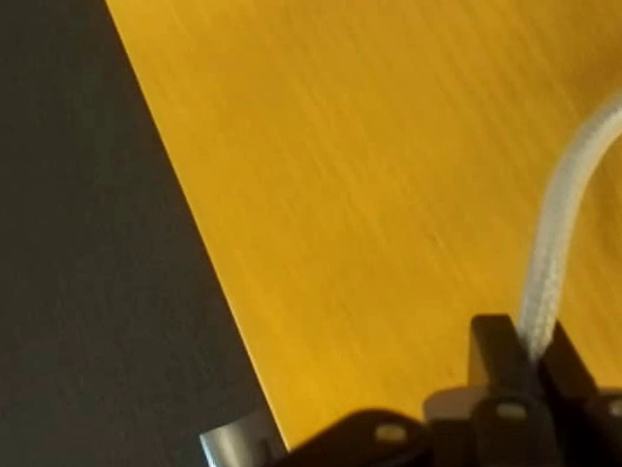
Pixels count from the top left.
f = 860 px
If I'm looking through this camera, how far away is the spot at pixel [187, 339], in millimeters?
1451 millimeters
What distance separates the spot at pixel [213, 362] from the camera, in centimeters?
142.7 centimeters
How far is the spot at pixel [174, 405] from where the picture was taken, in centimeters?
147.3 centimeters
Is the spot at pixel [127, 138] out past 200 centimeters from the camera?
no
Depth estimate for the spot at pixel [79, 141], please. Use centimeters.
152.6 centimeters
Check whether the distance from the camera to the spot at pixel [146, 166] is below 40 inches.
no
